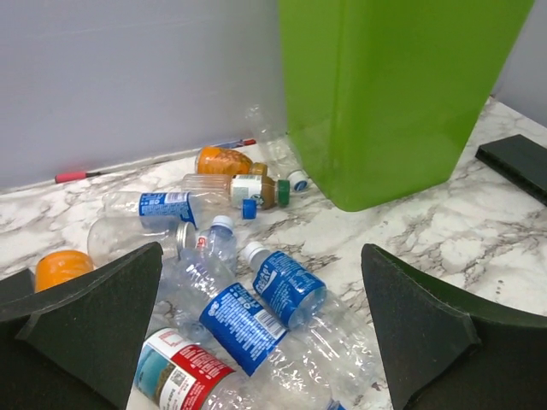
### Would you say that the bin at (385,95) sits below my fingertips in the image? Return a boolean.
False.

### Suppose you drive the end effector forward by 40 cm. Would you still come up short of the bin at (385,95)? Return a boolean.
False

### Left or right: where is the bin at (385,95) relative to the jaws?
Right, no doubt.

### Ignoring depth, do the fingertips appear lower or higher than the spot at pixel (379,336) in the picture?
The fingertips are higher in the picture.

